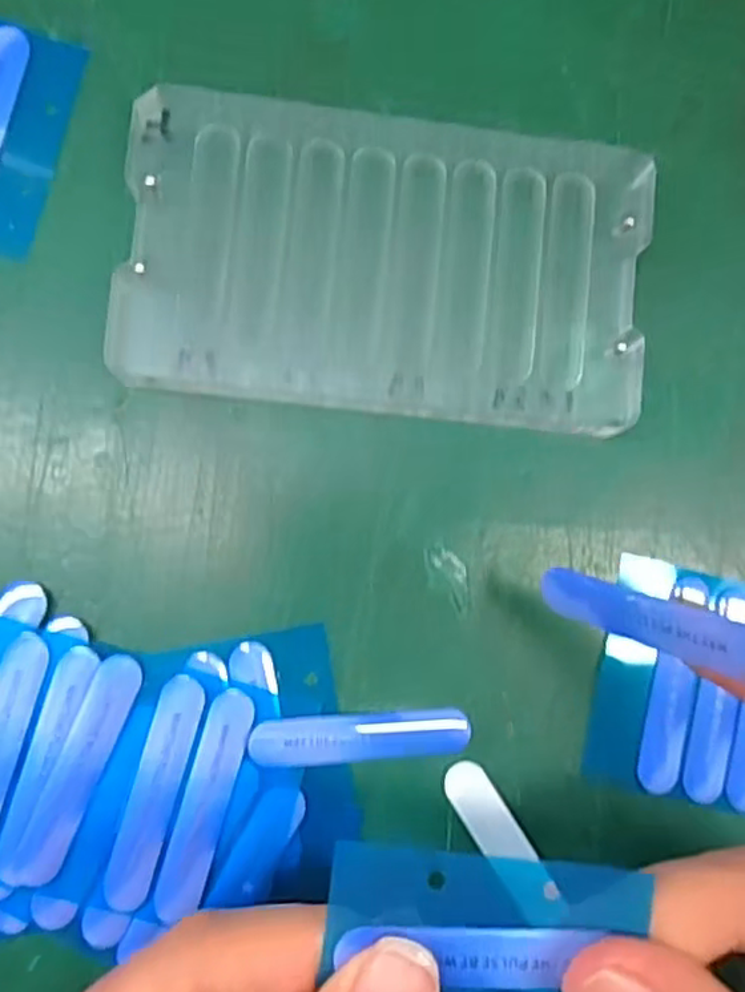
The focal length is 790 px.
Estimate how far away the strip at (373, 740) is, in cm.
18.4
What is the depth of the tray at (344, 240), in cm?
19.0
